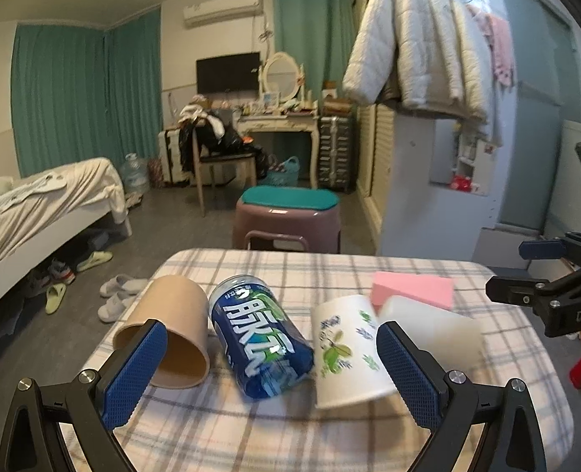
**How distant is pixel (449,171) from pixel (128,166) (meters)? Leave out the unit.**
2.86

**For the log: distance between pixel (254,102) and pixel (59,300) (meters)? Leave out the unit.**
2.40

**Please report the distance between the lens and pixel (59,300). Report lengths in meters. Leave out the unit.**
0.89

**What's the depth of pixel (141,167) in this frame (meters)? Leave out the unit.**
2.39

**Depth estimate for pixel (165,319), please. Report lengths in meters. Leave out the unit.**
0.18

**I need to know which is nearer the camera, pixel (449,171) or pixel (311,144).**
pixel (449,171)

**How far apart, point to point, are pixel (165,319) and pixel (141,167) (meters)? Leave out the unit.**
2.81

